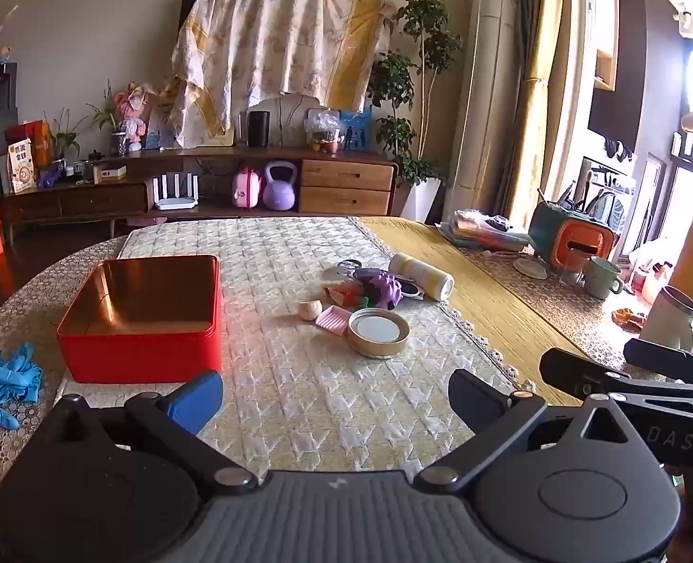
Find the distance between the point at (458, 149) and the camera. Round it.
Roughly 6 ft.
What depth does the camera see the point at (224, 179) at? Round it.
Maybe 7 ft.
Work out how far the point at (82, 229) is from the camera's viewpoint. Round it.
It's about 6 ft away.
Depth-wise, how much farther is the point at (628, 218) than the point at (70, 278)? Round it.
5 ft farther.
